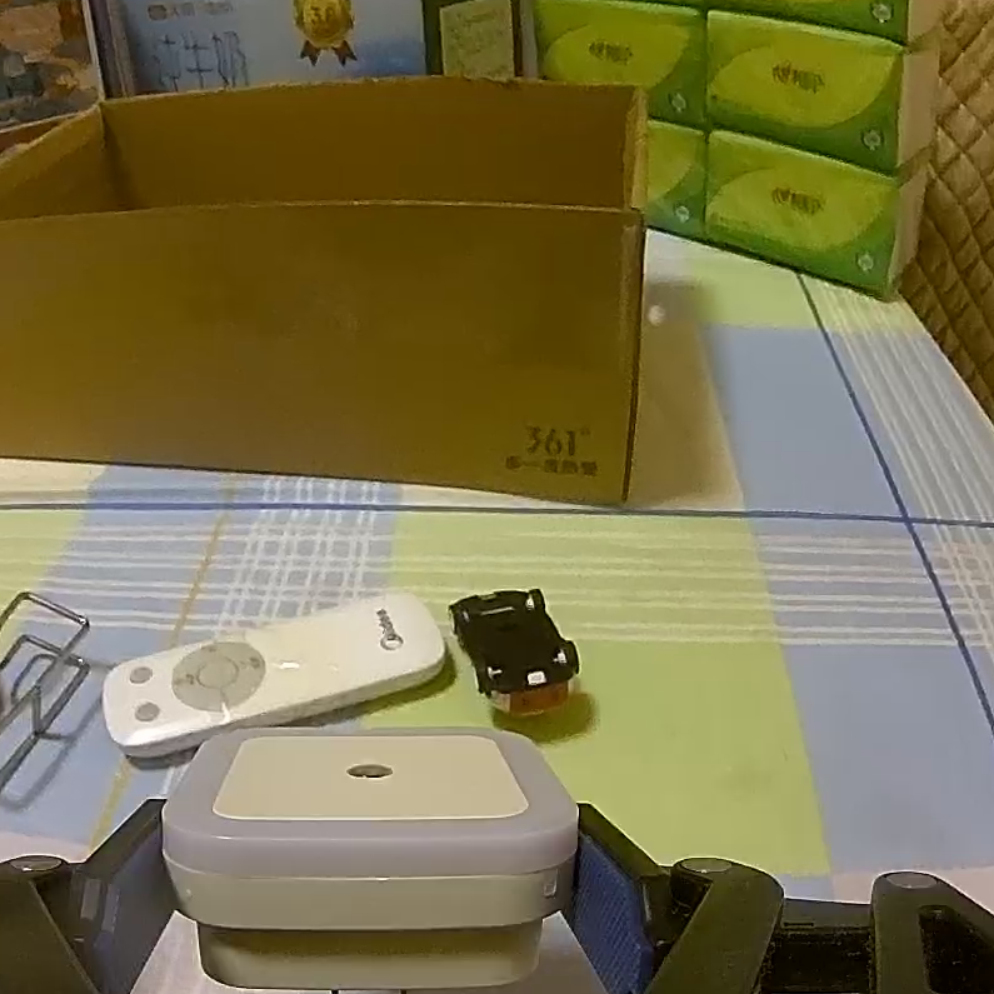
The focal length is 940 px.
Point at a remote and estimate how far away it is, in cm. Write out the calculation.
Location: (305, 668)
Edge pixels: (104, 718), (441, 632)
Apparent size = √((441 - 104)² + (718 - 632)²) = 348 px
True size ≈ 11.5 cm
Depth = focal length × true size / apparent size = 940 × 11.5 / 348 = 31.1 cm
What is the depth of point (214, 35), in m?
0.538
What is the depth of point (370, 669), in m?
0.302
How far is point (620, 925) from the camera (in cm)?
10.0
